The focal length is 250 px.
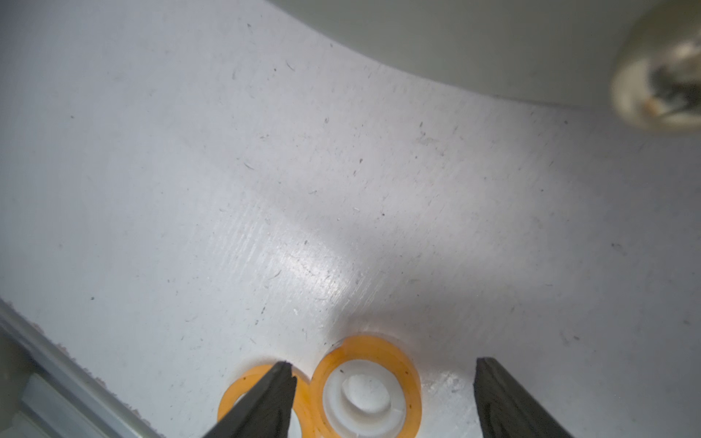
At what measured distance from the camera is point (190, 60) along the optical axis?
0.387 feet

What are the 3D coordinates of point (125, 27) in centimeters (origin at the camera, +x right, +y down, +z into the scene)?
(-11.9, -9.2, 12.2)

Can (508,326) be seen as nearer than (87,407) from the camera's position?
Yes

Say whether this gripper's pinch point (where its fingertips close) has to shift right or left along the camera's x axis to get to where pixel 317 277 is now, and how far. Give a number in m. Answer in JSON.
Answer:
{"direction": "left", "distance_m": 0.027}

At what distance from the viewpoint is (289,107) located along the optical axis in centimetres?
11.3

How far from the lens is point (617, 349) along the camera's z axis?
102 mm

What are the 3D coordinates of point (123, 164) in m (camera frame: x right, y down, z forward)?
(-0.126, -0.031, 0.128)

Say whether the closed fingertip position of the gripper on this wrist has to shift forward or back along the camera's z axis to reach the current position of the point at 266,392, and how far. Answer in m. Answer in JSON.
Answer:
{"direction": "back", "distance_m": 0.021}

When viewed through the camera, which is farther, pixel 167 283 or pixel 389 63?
pixel 167 283

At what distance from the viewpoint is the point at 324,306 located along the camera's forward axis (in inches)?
4.63

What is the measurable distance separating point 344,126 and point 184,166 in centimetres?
8.4

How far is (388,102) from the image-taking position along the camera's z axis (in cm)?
10.7

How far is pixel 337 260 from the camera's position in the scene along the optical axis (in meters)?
0.115

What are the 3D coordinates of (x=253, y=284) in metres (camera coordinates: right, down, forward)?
(-0.055, 0.027, 0.122)

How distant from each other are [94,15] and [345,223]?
0.161 metres

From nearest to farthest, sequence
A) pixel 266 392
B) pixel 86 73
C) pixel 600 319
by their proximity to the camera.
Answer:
pixel 266 392 < pixel 600 319 < pixel 86 73

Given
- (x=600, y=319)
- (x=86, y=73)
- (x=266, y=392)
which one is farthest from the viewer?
(x=86, y=73)

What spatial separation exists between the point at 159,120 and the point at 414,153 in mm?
128

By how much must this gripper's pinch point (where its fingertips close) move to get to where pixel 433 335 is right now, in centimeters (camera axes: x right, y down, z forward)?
(2.6, -0.5, 1.7)

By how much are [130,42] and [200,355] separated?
152 millimetres

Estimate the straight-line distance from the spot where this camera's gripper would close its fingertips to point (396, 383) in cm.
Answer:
2.7

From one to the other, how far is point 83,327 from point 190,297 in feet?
0.238

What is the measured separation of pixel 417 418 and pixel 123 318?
0.535 feet

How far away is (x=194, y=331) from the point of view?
129mm

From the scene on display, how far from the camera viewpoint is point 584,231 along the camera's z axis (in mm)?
101

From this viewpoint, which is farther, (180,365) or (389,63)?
(180,365)

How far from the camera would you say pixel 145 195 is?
0.127 meters
